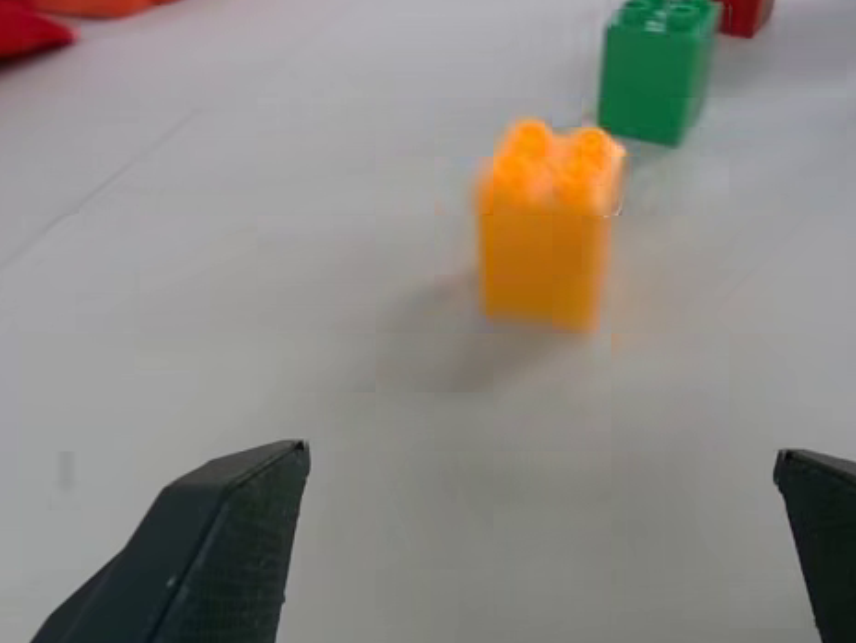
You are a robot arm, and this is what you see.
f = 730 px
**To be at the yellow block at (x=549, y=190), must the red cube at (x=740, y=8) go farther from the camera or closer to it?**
Closer

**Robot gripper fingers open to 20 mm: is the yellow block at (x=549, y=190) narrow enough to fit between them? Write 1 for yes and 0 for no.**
0

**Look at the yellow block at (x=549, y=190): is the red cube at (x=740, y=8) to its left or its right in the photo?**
Right

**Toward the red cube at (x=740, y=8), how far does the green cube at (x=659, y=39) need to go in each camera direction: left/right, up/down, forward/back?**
Right: 52 mm, up: 54 mm and forward: 75 mm

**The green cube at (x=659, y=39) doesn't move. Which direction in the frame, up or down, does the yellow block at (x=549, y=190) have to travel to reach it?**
Up

